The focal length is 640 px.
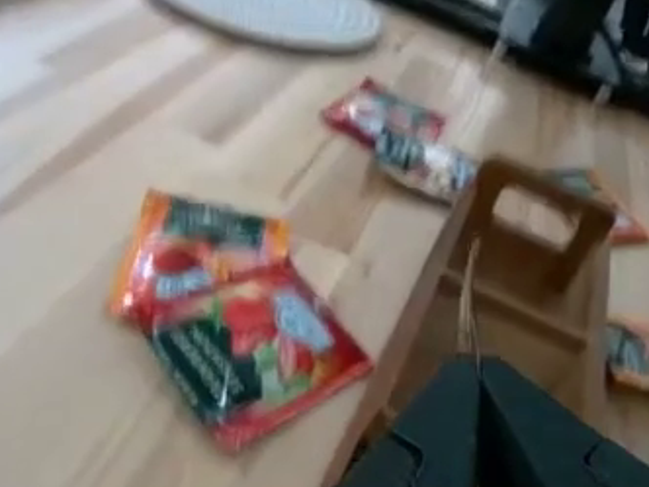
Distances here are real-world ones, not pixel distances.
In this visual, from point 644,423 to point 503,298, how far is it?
105 mm

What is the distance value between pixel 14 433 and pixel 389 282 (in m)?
0.166

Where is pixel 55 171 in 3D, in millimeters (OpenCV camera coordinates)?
(-121, -32, 315)

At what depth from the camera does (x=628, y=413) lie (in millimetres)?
276

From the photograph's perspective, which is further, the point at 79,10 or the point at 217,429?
the point at 79,10

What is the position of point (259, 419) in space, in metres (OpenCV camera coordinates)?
(-0.022, 0.063, 0.229)

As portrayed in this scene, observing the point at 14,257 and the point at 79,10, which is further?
the point at 79,10

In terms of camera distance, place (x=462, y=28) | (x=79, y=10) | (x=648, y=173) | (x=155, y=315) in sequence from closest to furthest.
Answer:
(x=155, y=315) < (x=79, y=10) < (x=648, y=173) < (x=462, y=28)

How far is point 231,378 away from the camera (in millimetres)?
236

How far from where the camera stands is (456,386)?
0.088 metres

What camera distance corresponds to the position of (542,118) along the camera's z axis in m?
0.515

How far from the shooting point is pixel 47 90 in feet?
1.197

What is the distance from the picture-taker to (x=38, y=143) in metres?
0.328

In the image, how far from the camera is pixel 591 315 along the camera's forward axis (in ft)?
0.809

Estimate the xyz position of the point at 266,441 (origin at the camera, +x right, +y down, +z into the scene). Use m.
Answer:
(-0.020, 0.070, 0.227)

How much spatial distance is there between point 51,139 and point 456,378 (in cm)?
29.1

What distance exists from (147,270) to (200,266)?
2.1 centimetres

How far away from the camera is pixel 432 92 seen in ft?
1.620

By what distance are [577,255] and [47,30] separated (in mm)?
336

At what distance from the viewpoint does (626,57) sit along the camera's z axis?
1.985 feet

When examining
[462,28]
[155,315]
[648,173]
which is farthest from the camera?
[462,28]

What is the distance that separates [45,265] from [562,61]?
0.495m

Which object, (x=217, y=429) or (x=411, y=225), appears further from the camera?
(x=411, y=225)
